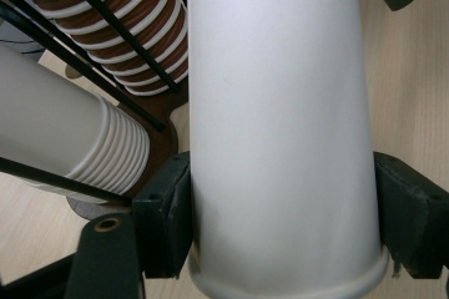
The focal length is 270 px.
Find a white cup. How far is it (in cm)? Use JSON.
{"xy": [278, 143], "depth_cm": 6.3}
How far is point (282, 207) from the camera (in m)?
0.063
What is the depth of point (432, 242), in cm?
6.0
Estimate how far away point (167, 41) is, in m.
0.207
